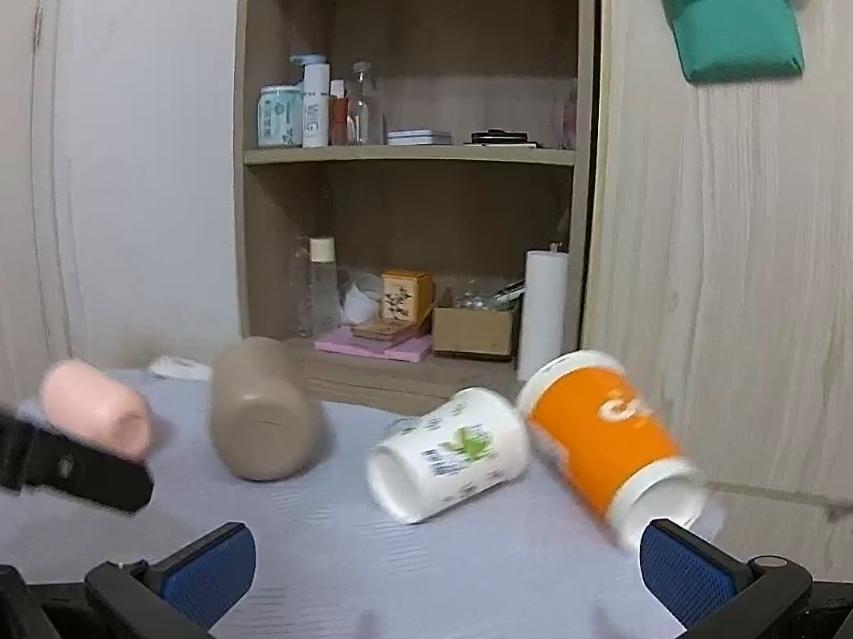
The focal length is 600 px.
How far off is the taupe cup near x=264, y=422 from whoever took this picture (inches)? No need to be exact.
14
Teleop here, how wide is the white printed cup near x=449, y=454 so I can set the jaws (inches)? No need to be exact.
2
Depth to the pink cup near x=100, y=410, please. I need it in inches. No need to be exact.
15
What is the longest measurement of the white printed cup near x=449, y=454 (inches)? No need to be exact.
4
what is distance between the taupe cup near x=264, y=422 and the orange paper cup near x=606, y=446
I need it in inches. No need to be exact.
8
